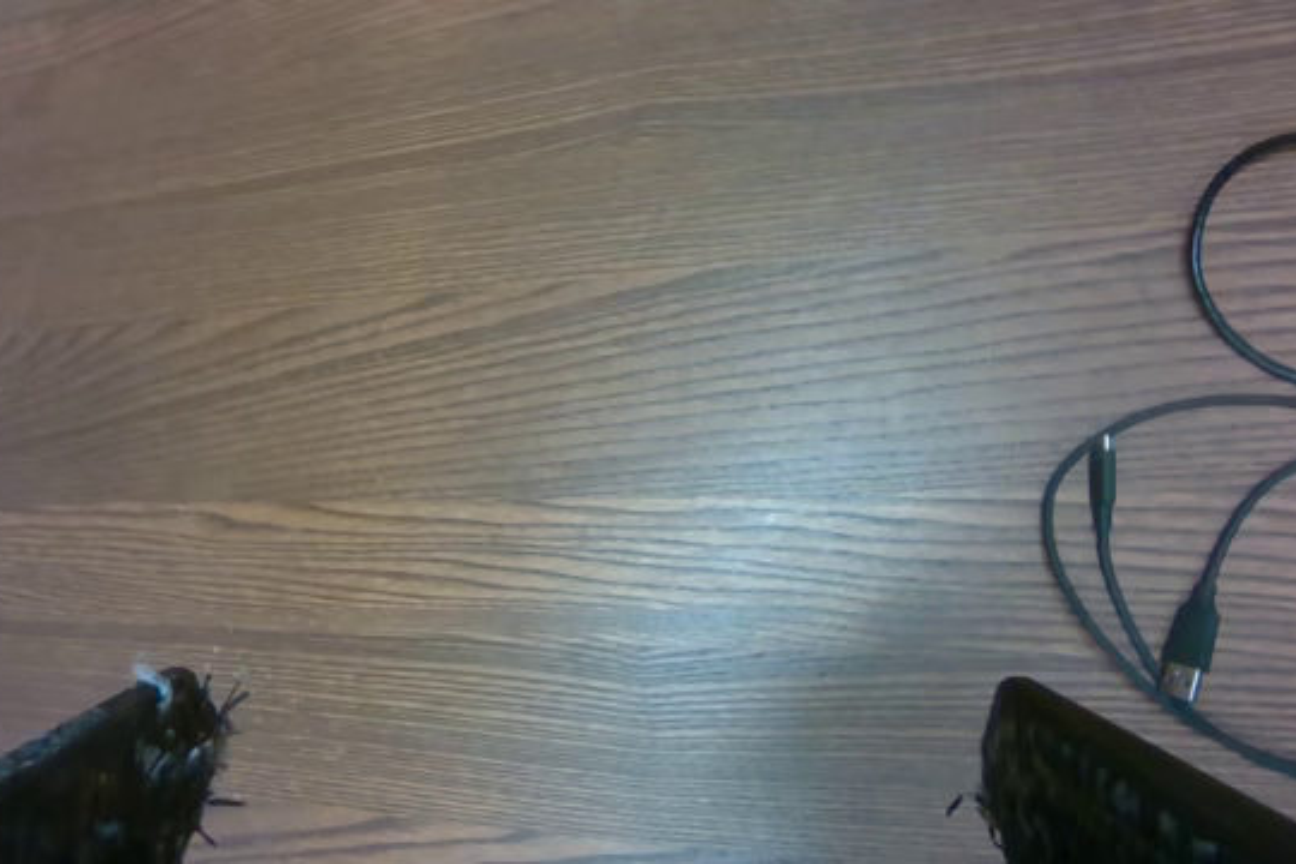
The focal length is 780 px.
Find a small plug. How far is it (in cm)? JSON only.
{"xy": [1196, 625], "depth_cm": 32.1}
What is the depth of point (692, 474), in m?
0.39
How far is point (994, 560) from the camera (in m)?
0.35
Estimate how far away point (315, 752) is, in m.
0.42
